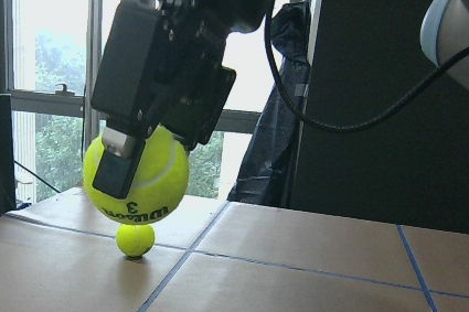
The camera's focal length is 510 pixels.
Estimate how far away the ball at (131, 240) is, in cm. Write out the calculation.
True span ≈ 6.4 cm
Endpoints: (116, 240), (153, 240)
Span in pixels = 153 - 116 = 37 px
Depth = focal length × true span / span in pixels = 510 × 6.4 / 37 = 88.2 cm
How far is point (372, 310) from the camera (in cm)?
75.4
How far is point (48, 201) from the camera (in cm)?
121.3
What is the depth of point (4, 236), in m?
0.959
